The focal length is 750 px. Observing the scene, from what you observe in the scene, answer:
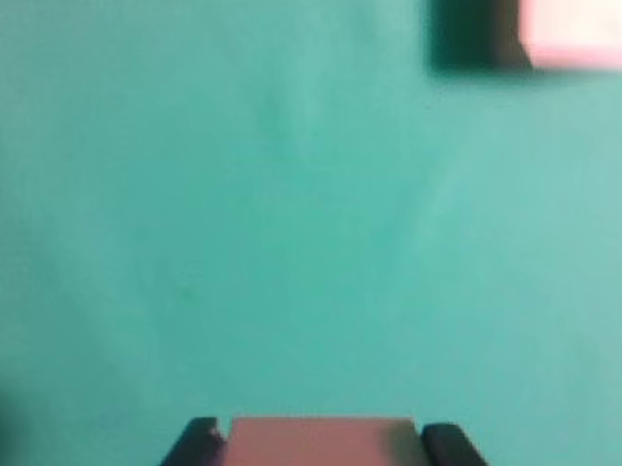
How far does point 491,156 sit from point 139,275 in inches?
4.64

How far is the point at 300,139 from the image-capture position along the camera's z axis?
235 mm

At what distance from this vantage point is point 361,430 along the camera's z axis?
117 millimetres

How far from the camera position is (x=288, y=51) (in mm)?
232

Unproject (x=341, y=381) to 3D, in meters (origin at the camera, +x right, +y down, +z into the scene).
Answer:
(0.010, 0.049, 0.245)

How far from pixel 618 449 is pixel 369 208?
12.2 cm

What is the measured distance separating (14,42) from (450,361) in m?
0.167

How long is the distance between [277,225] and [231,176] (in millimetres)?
21

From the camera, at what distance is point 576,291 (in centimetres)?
24.9

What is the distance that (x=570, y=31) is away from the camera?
0.695ft

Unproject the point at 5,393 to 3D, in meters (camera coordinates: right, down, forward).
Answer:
(-0.096, 0.050, 0.237)

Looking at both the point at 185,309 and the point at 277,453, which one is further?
the point at 185,309

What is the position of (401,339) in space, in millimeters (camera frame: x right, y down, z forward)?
(30, 35, 245)

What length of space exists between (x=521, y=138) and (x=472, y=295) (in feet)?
0.175

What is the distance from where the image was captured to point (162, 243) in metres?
0.235

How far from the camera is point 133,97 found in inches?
9.05

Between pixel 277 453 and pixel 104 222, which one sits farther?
pixel 104 222

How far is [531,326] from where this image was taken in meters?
0.249

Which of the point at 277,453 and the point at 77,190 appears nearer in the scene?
the point at 277,453

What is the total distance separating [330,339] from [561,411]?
8.4 cm

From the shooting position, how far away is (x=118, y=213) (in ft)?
0.765
